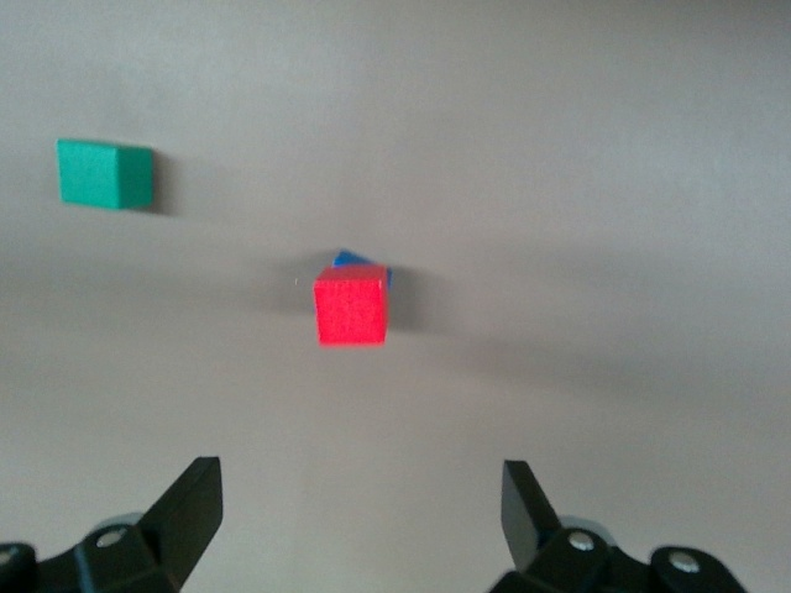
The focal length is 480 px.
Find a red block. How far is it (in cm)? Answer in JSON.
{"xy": [350, 311], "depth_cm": 34.5}
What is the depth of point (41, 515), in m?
0.53
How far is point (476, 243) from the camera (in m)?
0.42
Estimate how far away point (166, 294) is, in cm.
45.1
